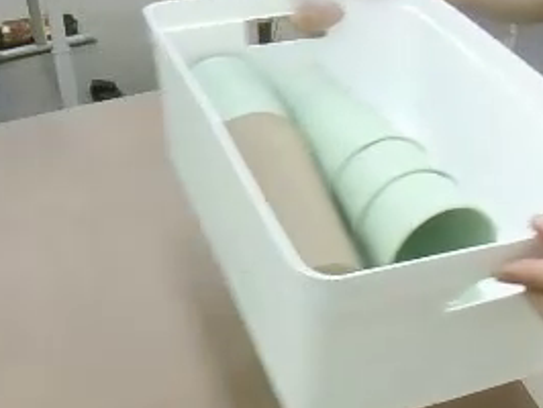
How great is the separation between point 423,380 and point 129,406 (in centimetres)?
31.9

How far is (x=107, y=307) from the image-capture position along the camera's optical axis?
76.4 centimetres

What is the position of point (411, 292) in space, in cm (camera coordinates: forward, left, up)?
(39.8, -7.8, -4.7)

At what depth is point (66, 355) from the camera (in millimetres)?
705

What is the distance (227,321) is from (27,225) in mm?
301

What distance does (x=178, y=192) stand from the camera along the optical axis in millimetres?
930

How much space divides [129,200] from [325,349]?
555mm

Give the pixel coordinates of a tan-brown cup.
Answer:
(282, 200)

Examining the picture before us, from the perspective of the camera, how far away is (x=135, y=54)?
3.319 m

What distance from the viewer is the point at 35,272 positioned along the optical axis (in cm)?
80.5

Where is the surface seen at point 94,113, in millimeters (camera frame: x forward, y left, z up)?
(1093, 266, 143)

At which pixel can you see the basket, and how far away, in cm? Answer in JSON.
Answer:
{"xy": [390, 358], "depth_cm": 42.8}

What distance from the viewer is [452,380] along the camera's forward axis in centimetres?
45.9

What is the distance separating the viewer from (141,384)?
0.680 m

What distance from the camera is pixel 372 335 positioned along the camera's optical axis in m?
0.412
